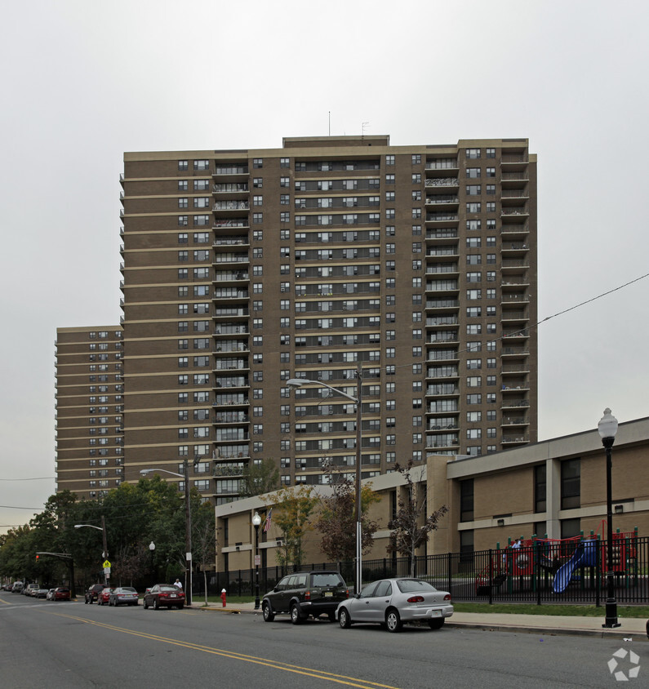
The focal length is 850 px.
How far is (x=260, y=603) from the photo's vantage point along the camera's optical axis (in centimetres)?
3966

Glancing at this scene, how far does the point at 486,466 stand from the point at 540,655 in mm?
33920

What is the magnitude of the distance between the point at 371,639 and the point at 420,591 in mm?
2554

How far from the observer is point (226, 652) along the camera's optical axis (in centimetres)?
1816

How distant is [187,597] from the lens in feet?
161

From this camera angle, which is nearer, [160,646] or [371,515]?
[160,646]

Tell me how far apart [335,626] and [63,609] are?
36.7m

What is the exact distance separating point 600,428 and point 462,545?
110ft

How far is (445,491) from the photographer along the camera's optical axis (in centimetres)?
5153

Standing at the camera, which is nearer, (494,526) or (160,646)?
(160,646)

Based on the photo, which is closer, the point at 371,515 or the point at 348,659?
the point at 348,659

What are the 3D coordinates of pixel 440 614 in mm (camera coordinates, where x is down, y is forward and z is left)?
(6797, 21312, -2921)

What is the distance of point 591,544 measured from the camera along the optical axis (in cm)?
2394

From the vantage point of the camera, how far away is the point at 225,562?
76.1 meters

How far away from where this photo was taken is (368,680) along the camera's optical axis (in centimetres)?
1262

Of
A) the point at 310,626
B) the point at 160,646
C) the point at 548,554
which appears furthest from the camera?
the point at 548,554

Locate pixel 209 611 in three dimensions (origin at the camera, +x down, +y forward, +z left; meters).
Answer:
(12.90, 40.94, 5.57)

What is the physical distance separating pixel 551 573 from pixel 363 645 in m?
14.2

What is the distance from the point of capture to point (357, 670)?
546 inches

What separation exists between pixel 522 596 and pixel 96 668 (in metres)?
15.4

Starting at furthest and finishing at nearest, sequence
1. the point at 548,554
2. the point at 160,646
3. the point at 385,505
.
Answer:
the point at 385,505, the point at 548,554, the point at 160,646

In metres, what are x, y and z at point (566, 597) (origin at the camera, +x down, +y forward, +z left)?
(7.64, 25.48, -7.28)

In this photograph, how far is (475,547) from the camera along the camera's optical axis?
1965 inches
